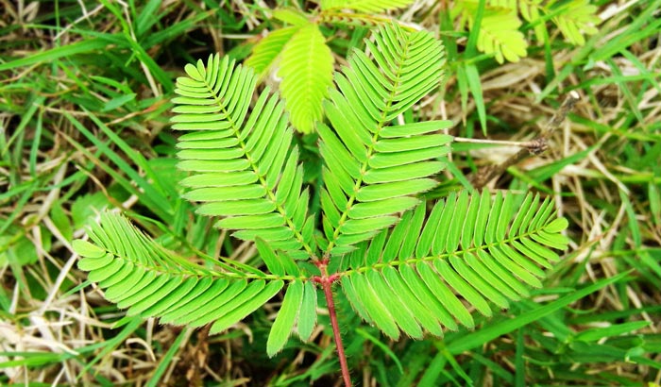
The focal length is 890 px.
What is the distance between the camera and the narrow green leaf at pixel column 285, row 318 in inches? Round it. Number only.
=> 6
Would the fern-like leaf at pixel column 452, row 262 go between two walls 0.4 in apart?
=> No
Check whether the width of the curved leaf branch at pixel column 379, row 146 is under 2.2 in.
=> Yes
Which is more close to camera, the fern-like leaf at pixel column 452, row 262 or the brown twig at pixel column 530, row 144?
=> fern-like leaf
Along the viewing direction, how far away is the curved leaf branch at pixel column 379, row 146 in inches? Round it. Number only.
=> 7
